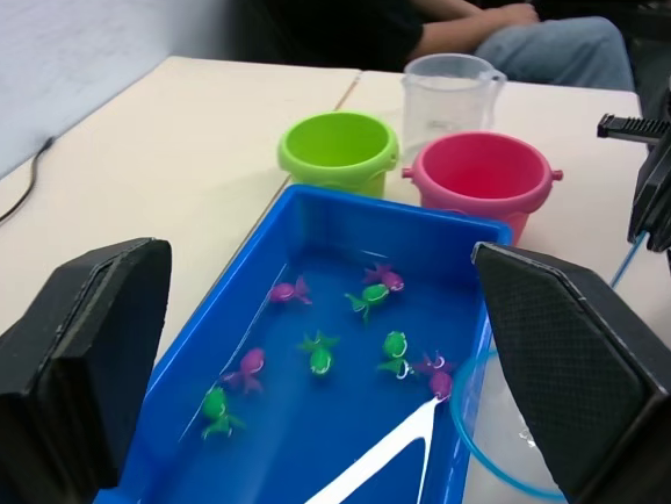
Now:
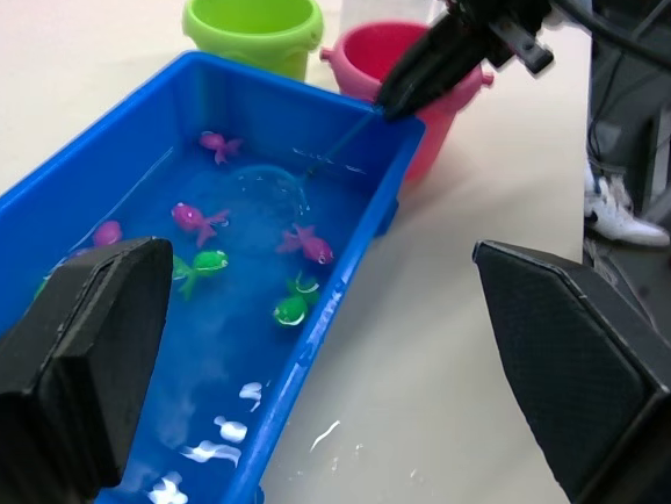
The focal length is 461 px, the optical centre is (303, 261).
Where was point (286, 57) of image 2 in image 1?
[371, 178]
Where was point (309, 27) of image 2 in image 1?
[388, 150]
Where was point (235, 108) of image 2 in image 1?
[332, 227]
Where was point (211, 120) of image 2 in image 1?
[312, 238]
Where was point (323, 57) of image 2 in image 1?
[405, 175]
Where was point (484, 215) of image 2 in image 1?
hidden
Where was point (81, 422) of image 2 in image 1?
on the gripper
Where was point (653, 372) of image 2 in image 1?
on the gripper
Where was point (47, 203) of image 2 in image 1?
[204, 337]
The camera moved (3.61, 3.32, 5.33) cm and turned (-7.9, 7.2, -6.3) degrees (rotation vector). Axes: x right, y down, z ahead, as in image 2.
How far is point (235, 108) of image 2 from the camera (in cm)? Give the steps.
In image 1: (332, 227)
Lens distortion: small
Corrected for the turn = (332, 227) rotated by (7.9, -7.2, 6.3) degrees = (281, 162)
Parallax in y = 162 - 108 = 54 px
Pixels from centre = 162 - 261 = -99 px
Depth = (focal length * move down - pixels from centre * move ahead) / parallax = (461 * 3.32 - (-99) * 5.33) / 54 = (1530.52 - (-527.67)) / 54 = 2058.19 / 54 = 38.1 cm
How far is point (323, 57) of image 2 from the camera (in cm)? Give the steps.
In image 1: (405, 175)
Lens distortion: small
Corrected for the turn = (405, 175) rotated by (7.9, -7.2, 6.3) degrees = (360, 119)
Parallax in y = 119 - 57 = 62 px
Pixels from centre = 119 - 261 = -142 px
Depth = (focal length * move down - pixels from centre * move ahead) / parallax = (461 * 3.32 - (-142) * 5.33) / 62 = (1530.52 - (-756.86)) / 62 = 2287.38 / 62 = 36.9 cm
